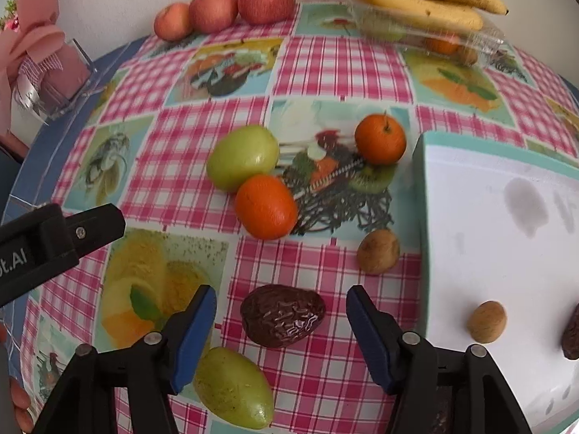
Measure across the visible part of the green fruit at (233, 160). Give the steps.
Actual size: about 5.0 cm
Opposite edges: (208, 176), (274, 137)
Apparent size = sqrt((274 - 208)^2 + (176 - 137)^2) = 77 px
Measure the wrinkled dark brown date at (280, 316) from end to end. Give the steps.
Actual size: about 4.4 cm
Opposite edges: (241, 316), (324, 316)
Apparent size = 324 - 241 = 83 px
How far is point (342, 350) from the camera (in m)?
0.131
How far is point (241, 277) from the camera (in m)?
0.157
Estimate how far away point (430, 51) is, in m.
0.196
